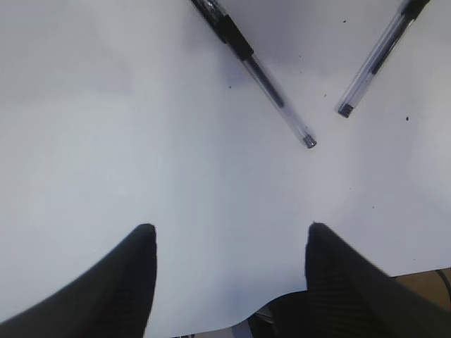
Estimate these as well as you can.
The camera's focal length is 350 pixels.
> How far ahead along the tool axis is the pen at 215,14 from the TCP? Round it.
The pen at 215,14: 0.14 meters.
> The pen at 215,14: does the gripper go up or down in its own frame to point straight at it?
You'd move up.
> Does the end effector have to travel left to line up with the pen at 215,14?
yes
